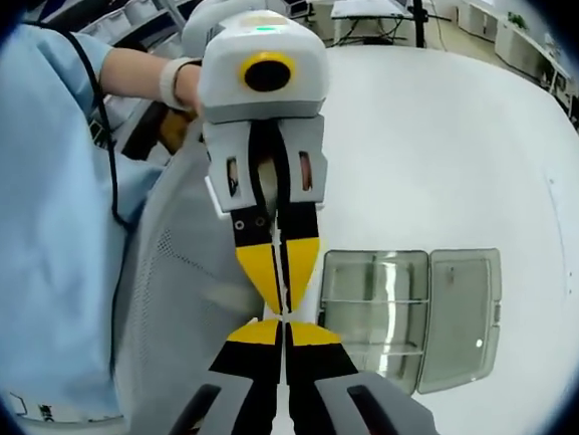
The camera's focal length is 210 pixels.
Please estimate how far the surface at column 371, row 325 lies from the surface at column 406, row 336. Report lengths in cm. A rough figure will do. approx. 5 cm
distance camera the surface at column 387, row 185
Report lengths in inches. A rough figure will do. approx. 11 in
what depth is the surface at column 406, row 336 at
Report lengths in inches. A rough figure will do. approx. 8 in
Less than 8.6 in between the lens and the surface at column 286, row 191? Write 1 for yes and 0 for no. 1
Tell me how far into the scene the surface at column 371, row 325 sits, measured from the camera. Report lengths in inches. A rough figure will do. approx. 9 in
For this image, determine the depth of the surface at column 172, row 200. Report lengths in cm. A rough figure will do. approx. 22 cm
